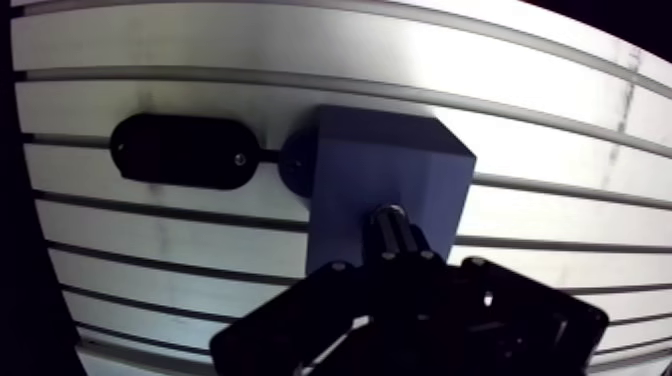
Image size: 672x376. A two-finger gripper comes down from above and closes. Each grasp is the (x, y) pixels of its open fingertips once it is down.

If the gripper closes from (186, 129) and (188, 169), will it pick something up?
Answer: No

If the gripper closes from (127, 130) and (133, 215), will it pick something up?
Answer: No

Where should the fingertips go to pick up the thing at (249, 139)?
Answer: [[183, 100], [185, 195]]

